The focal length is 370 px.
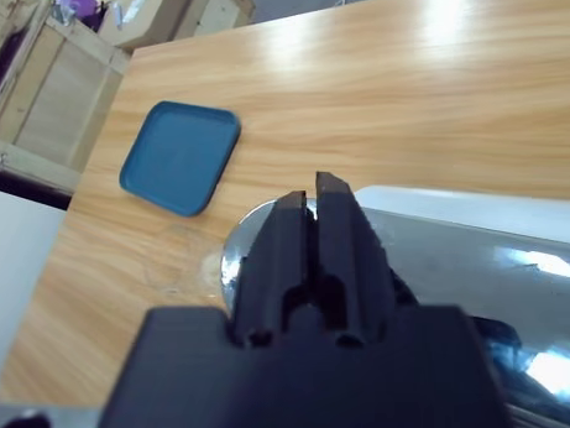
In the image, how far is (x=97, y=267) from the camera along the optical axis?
62.7 cm

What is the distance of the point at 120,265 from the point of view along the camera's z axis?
23.23 inches

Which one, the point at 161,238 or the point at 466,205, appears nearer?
the point at 466,205

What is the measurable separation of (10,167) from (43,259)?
249 mm

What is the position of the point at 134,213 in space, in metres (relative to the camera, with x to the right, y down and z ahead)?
(-0.246, -0.001, 0.615)

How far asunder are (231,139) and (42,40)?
2.253 ft

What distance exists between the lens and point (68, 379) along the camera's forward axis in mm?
574

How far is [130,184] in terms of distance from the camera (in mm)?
643

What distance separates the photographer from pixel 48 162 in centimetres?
93.2

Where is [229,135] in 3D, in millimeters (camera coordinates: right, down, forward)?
(-80, -113, 538)

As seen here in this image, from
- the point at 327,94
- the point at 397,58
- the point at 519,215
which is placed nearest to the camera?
the point at 519,215

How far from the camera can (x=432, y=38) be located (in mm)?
396

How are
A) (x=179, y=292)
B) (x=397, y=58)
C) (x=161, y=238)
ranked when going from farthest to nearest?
(x=161, y=238)
(x=179, y=292)
(x=397, y=58)

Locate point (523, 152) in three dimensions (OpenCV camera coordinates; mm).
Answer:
(207, -53, 308)

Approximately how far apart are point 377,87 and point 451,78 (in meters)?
0.081

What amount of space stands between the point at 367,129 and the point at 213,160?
237 millimetres

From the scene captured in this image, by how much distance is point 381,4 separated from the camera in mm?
453

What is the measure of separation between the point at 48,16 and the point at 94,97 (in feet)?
0.648

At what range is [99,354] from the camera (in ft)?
1.807

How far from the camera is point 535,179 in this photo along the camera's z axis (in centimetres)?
29.6

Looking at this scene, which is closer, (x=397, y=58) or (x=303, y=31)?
(x=397, y=58)

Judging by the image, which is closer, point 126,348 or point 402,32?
point 402,32

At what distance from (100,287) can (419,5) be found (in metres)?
0.605
